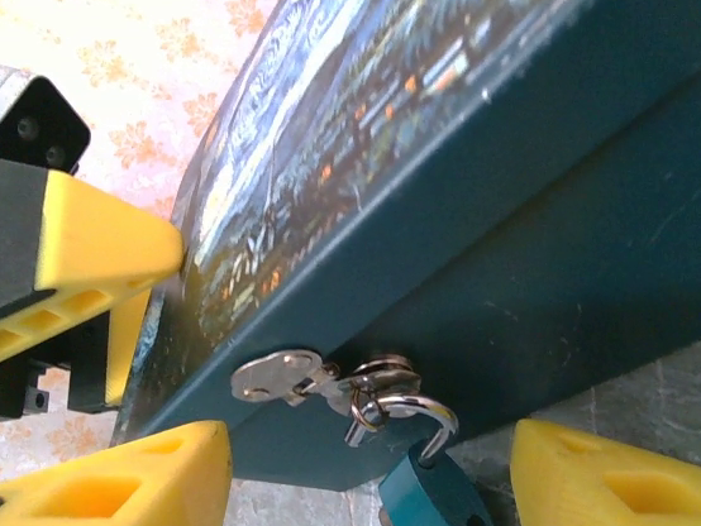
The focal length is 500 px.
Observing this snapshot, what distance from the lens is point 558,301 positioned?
79 mm

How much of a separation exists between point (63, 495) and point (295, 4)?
12.4 cm

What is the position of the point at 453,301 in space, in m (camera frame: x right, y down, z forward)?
(0.016, 0.006, 0.078)

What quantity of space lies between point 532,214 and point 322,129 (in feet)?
0.12

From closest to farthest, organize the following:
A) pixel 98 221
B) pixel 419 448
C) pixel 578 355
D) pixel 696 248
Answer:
pixel 696 248
pixel 578 355
pixel 419 448
pixel 98 221

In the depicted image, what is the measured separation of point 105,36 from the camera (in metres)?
0.58

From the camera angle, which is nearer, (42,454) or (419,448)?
(419,448)

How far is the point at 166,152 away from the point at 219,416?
0.57 metres

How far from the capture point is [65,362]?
21.2 centimetres

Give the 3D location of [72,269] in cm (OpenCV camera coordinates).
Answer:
(-7.0, 0.2, 12.6)

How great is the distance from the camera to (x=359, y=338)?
0.09 metres

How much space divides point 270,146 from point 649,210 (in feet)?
0.24

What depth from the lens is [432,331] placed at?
0.09 meters

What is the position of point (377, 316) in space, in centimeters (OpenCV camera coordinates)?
(0.4, 0.8, 7.5)

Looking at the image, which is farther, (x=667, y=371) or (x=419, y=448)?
(x=419, y=448)

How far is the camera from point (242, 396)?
0.09m

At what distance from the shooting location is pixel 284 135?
0.326 ft

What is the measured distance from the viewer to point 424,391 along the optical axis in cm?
10.4

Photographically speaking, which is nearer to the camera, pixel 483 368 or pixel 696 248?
pixel 696 248

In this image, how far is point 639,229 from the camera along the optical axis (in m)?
0.07

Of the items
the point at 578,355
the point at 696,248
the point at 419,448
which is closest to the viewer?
the point at 696,248

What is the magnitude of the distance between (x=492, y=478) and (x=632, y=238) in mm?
78

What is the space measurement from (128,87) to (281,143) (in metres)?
0.58
